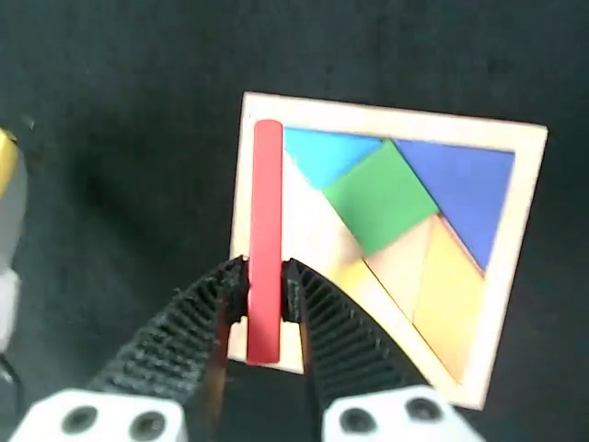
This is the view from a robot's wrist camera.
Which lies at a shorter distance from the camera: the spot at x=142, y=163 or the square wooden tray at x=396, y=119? The square wooden tray at x=396, y=119.
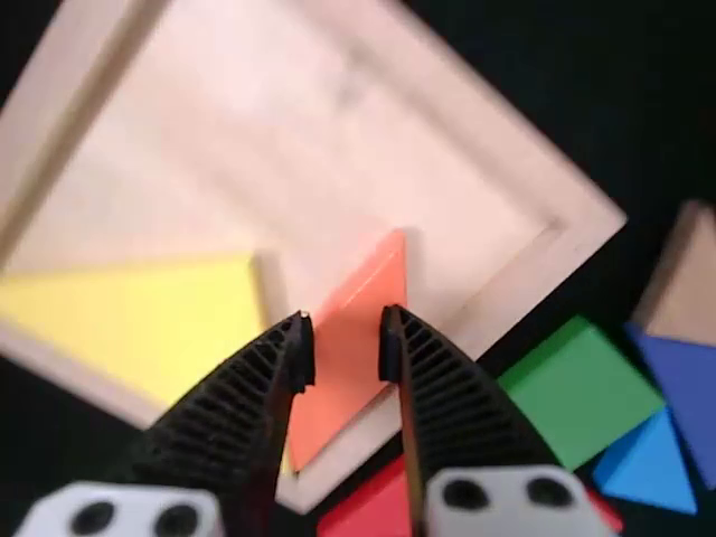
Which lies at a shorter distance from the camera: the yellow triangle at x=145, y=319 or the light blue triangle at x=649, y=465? The yellow triangle.
